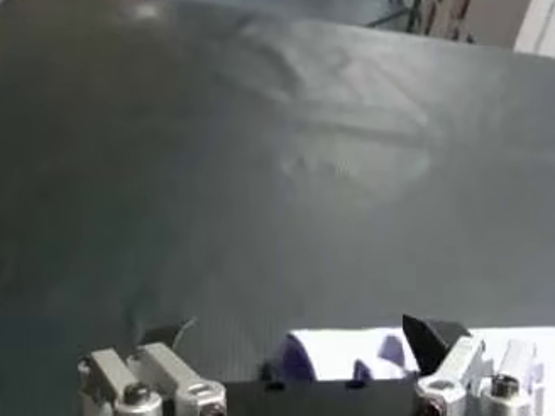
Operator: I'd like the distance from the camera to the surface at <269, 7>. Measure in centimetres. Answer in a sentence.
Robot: In this image, the depth of the surface at <269, 7> is roughly 271.4 centimetres.
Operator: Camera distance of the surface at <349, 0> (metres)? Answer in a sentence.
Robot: The camera sees the surface at <349, 0> at a depth of 2.944 metres.
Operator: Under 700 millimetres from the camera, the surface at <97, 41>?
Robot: Yep.
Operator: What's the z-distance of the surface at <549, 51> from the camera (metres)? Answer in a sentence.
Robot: In this image, the depth of the surface at <549, 51> is roughly 1.250 metres.
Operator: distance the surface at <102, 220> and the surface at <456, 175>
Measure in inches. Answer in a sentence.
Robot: The direct distance between the surface at <102, 220> and the surface at <456, 175> works out to 8.9 inches.
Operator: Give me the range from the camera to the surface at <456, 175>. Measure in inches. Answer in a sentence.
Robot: In this image, the depth of the surface at <456, 175> is roughly 14.5 inches.
